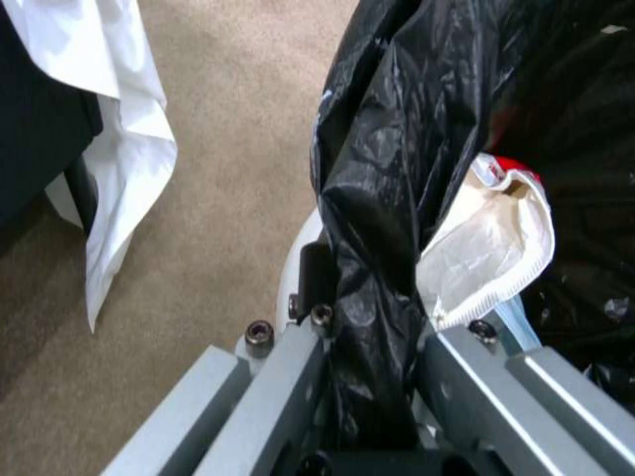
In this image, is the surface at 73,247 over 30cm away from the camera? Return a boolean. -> True
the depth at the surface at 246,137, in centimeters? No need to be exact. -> 70cm
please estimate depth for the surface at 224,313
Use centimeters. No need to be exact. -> 52cm
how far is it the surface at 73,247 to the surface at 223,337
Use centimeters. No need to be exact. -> 25cm
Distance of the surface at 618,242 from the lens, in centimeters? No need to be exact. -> 19cm
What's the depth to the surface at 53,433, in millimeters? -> 390mm
